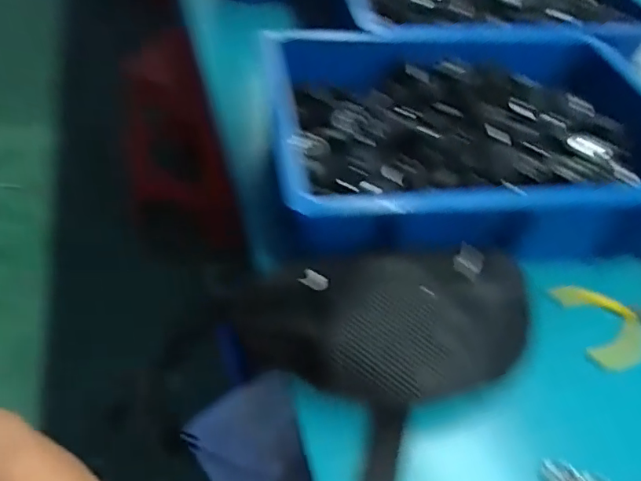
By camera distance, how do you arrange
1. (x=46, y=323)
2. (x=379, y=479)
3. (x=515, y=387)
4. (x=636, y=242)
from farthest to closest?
(x=46, y=323) > (x=636, y=242) > (x=515, y=387) > (x=379, y=479)

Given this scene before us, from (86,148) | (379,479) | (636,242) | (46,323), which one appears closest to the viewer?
(379,479)

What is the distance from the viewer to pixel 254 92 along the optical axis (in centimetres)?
102.1

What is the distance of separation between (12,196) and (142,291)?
1.601 ft

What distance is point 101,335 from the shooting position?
5.550 feet

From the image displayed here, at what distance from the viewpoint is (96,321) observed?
1.675m

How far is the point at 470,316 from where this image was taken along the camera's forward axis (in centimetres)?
43.6

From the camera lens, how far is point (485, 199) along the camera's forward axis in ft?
1.491

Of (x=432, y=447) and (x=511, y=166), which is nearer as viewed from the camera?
(x=432, y=447)

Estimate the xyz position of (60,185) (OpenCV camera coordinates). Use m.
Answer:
(-0.792, -0.168, 1.521)

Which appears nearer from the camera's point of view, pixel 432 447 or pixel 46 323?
pixel 432 447

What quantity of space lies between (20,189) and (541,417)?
1.568 m

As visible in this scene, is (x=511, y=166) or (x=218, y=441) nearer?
(x=511, y=166)

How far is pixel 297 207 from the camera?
1.402 feet

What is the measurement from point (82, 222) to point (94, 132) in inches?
12.43

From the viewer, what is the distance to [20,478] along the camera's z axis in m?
0.292

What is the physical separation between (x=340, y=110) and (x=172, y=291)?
1299mm

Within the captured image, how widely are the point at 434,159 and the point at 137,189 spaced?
116.9cm

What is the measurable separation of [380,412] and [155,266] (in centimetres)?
140.1

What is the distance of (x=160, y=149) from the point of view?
140.4cm

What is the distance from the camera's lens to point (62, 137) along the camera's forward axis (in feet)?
4.834

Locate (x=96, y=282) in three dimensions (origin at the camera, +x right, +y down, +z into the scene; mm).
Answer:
(-738, 138, 1653)

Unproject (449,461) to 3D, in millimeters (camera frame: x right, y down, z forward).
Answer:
(101, 174, 412)
